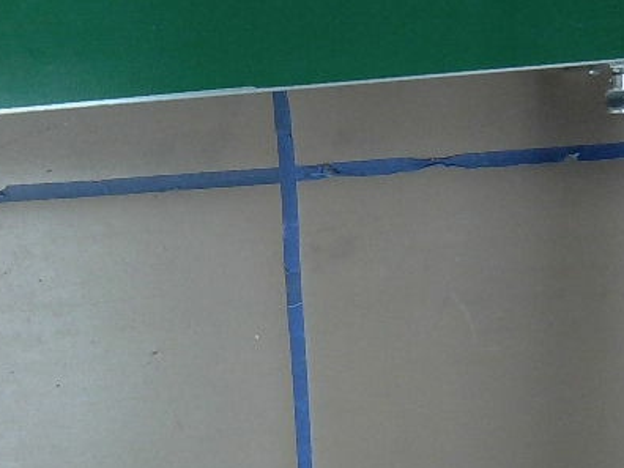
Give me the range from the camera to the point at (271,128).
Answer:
about 17.8 in
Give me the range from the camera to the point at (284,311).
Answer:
about 18.5 in
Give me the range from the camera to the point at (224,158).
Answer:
about 17.9 in
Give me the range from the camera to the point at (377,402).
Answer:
about 19.1 in
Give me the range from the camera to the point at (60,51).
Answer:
about 14.5 in
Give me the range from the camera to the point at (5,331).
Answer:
about 18.2 in
